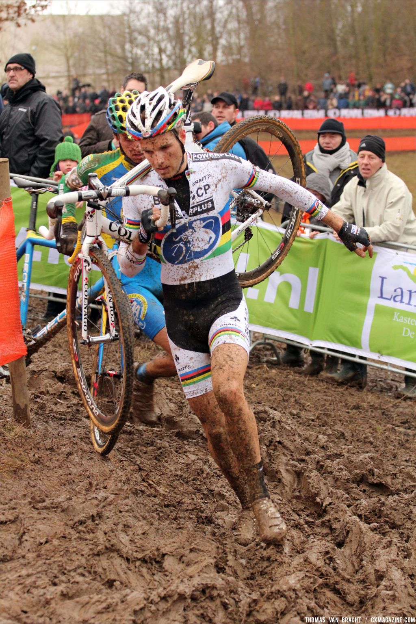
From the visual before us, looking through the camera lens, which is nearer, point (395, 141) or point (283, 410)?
point (283, 410)

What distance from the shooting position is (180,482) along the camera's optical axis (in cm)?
464

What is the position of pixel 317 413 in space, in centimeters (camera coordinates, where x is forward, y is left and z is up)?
(633, -105, -98)

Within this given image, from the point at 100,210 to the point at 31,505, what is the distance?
1849mm

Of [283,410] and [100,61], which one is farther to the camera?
[100,61]

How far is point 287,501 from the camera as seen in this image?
15.5 feet

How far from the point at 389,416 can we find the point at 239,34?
148 ft

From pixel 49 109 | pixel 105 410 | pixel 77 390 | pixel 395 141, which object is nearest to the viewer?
pixel 105 410

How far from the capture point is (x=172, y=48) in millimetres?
43781

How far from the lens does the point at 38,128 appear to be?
8203 millimetres

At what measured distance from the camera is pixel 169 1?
4466 cm

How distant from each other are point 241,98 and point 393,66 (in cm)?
1479

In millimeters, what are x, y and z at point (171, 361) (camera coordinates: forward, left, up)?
(5039, 279, -382)

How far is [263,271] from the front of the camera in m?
5.75

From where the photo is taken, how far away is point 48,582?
326cm

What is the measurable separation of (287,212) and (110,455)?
12.7ft

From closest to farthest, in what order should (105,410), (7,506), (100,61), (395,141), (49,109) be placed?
(7,506), (105,410), (49,109), (395,141), (100,61)

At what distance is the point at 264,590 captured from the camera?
3.51m

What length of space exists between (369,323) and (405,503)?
2651 mm

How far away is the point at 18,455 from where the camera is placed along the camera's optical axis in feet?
14.5

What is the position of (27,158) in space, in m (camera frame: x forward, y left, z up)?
(8.39, 2.31, 1.96)

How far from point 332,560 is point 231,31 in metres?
47.4

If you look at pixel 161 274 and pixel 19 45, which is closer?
pixel 161 274
